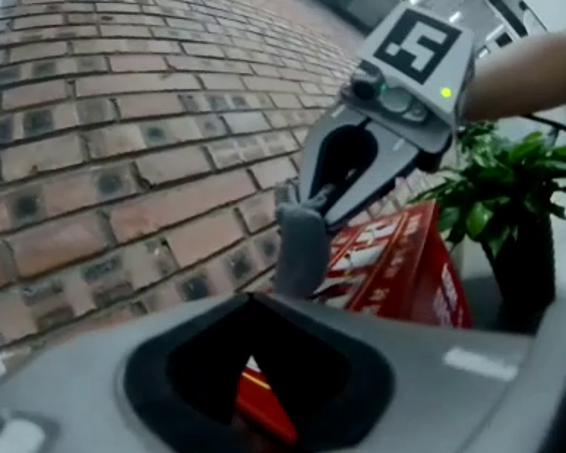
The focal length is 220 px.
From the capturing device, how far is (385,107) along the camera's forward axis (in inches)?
6.25

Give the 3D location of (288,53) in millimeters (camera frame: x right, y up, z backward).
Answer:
(47, 629, -665)

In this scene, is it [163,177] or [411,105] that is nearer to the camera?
[411,105]

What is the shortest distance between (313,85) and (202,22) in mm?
421

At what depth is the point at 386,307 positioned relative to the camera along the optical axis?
0.17 meters

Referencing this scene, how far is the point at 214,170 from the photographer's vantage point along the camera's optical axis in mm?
338

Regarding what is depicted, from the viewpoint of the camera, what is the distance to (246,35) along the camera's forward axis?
1.776 ft

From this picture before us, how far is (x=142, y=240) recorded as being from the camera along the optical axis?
24.4 centimetres

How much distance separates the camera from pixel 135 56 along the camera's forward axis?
0.29 m

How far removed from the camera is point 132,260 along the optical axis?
0.23 meters

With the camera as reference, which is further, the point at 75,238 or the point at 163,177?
the point at 163,177

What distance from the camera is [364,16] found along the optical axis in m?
2.14

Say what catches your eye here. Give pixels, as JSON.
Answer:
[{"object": "green potted plant", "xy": [509, 200]}]

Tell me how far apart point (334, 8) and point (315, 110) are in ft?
8.71

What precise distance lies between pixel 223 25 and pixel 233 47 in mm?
127

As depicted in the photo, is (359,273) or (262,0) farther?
(262,0)

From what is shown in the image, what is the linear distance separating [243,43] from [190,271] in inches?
25.89

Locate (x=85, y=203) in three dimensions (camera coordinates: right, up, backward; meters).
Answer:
(-0.239, 0.018, -0.204)
